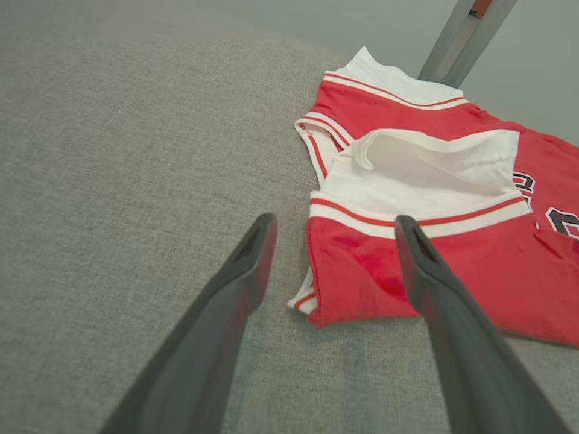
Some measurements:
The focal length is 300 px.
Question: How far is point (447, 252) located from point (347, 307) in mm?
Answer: 81

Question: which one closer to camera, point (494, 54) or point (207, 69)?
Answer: point (207, 69)

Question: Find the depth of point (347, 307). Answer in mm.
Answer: 133

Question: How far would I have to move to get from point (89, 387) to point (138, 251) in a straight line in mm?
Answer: 59

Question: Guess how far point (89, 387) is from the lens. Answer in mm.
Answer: 124

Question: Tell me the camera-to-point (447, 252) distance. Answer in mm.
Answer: 169

